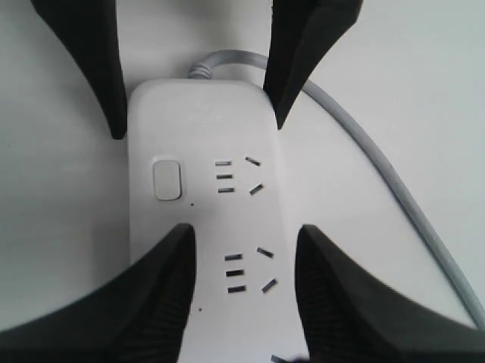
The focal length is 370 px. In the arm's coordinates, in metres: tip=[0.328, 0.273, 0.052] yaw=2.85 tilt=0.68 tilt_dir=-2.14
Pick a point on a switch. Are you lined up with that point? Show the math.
Switch: pixel (167, 181)
Spot straight below the gripper: (224, 271)
Offset right in the picture ≈ -0.025 m
Offset up in the picture ≈ 0.036 m
Picture right, in the arm's axes = (cos(yaw), sin(yaw)) = (cos(2.85), sin(2.85)) = (-0.958, 0.287)
Picture up, in the arm's axes = (-sin(yaw), cos(yaw)) = (-0.287, -0.958)
Move = offset right × picture right + offset up × picture up = -0.025 × (-0.958, 0.287) + 0.036 × (-0.287, -0.958) = (0.014, -0.042) m
Goal = tip + move = (0.328, 0.273) + (0.014, -0.042) = (0.342, 0.231) m
Distance to move = √(0.014² + (-0.042)²) = 0.044 m
Lined up (within 0.02 m)? 0.044 ≥ 0.02, so no
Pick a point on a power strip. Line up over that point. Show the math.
Power strip: pixel (202, 143)
Spot straight below the gripper: (224, 271)
Offset right in the picture ≈ -0.011 m
Offset up in the picture ≈ 0.055 m
Picture right, in the arm's axes = (cos(yaw), sin(yaw)) = (cos(2.85), sin(2.85)) = (-0.958, 0.287)
Picture up, in the arm's axes = (-sin(yaw), cos(yaw)) = (-0.287, -0.958)
Move = offset right × picture right + offset up × picture up = -0.011 × (-0.958, 0.287) + 0.055 × (-0.287, -0.958) = (-0.005, -0.056) m
Goal = tip + move = (0.328, 0.273) + (-0.005, -0.056) = (0.323, 0.217) m
Distance to move = √((-0.005)² + (-0.056)²) = 0.056 m
Lined up to begin with (within 0.02 m)? 0.056 ≥ 0.02, so no
